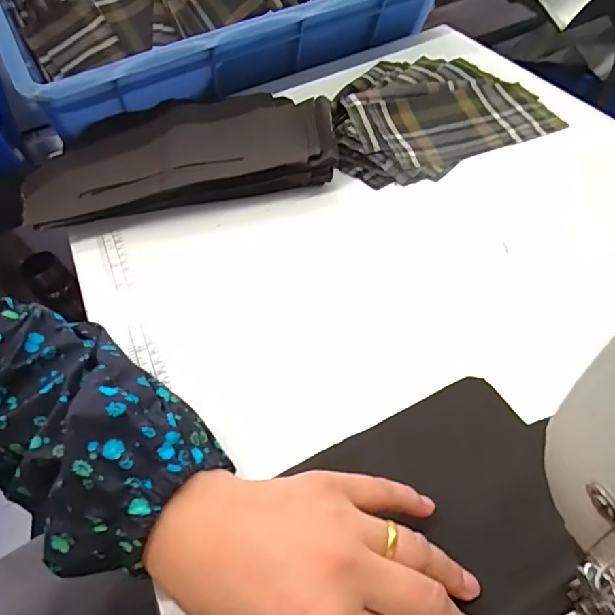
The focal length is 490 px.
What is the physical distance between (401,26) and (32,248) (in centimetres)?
66.0

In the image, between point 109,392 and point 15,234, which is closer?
point 109,392

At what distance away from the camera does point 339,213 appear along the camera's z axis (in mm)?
479

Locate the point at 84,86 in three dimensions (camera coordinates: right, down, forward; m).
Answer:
(-0.229, -0.228, 0.504)

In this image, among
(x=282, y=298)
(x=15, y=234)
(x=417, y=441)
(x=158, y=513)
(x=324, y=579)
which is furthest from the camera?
(x=15, y=234)

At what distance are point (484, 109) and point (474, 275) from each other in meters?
0.175

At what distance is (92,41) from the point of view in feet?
1.883

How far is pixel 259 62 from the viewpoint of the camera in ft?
1.918

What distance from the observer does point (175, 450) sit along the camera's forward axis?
24.9 centimetres

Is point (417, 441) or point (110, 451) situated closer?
point (110, 451)

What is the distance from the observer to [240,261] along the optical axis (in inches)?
19.74

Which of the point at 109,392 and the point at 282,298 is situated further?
the point at 282,298

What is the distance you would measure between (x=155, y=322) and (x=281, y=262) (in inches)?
5.88

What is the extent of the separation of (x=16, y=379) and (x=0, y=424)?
0.025 m

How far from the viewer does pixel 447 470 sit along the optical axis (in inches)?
11.58

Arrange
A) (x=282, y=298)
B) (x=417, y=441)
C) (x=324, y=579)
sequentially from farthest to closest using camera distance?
1. (x=282, y=298)
2. (x=417, y=441)
3. (x=324, y=579)

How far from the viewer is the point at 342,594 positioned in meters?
0.201

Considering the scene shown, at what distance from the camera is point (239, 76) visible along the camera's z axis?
59.0cm

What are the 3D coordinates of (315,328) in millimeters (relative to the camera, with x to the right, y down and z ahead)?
(9, 24, 550)

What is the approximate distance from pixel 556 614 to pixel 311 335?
35.3cm

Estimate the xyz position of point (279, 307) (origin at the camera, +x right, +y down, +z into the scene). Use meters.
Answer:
(-0.030, 0.000, 0.536)

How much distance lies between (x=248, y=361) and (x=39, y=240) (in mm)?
478

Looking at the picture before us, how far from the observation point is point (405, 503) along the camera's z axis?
259mm
